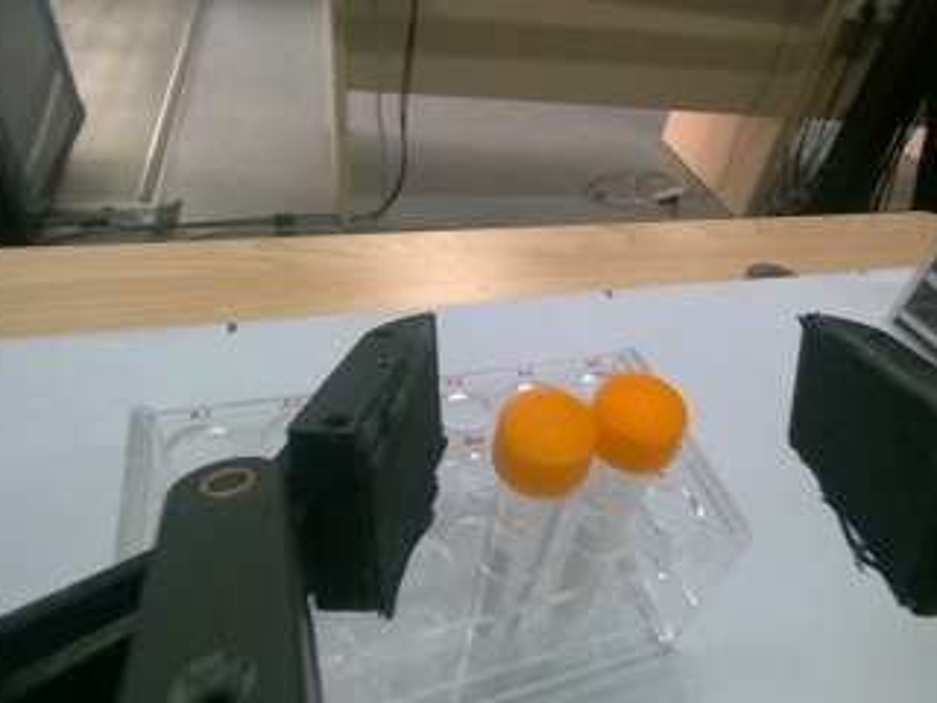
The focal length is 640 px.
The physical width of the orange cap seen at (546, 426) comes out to 2 cm.
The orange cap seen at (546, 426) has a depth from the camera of 13 cm.
